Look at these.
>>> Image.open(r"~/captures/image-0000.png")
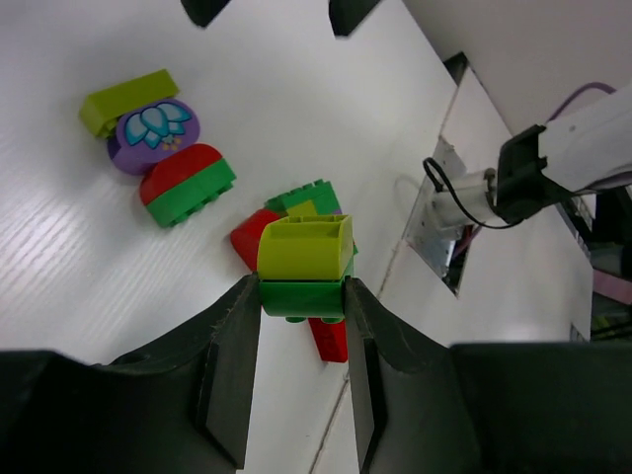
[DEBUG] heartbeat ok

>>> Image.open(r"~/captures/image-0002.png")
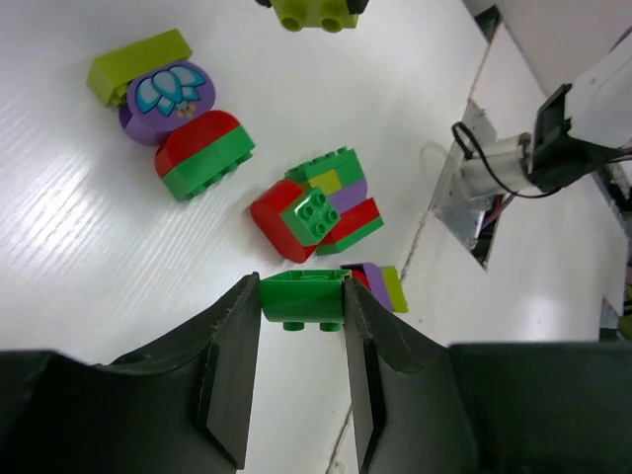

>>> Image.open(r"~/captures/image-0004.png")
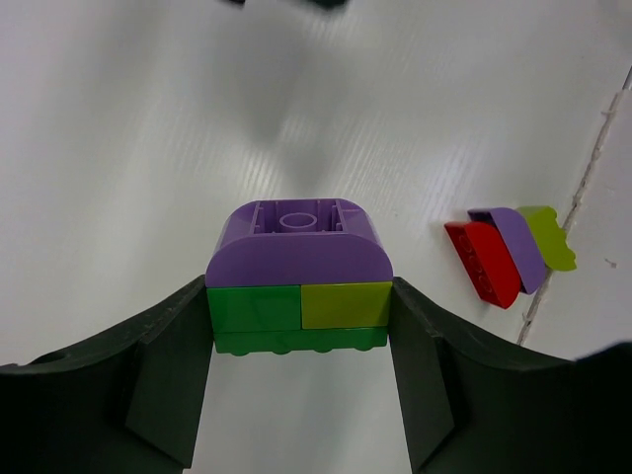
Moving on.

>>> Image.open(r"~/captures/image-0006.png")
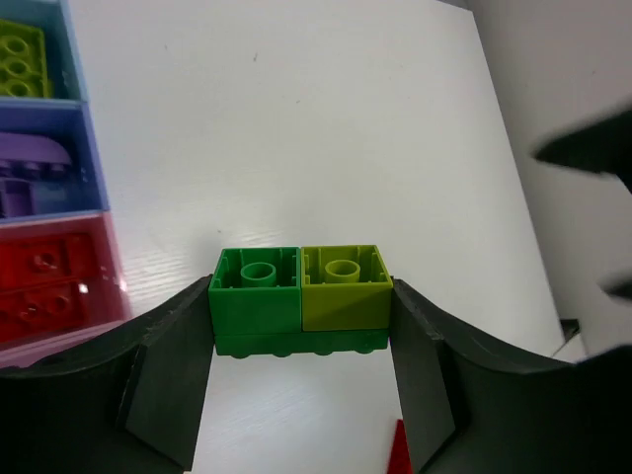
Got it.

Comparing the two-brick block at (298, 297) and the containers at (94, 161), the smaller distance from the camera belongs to the two-brick block.
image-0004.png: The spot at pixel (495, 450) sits 6.3 centimeters from the camera.
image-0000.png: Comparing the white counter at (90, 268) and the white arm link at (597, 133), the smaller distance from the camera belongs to the white counter.
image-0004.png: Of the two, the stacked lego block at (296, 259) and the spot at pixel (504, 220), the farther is the spot at pixel (504, 220).
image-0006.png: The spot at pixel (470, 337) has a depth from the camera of 8.7 centimeters.
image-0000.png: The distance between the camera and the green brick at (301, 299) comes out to 14.6 centimeters.
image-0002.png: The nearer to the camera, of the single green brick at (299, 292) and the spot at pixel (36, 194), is the single green brick at (299, 292).
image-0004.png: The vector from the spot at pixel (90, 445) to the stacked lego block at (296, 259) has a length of 7.3 centimeters.
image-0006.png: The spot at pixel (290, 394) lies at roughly 39.0 centimeters from the camera.
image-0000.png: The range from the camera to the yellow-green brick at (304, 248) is 14.7 centimeters.
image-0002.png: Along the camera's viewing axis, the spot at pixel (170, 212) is 27.5 centimeters out.
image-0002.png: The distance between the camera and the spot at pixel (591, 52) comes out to 60.7 centimeters.
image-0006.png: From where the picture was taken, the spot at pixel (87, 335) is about 23.8 centimeters away.
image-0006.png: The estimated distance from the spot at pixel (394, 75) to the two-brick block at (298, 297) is 54.4 centimeters.
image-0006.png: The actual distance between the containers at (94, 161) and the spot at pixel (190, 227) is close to 11.8 centimeters.
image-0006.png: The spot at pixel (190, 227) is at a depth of 36.0 centimeters.
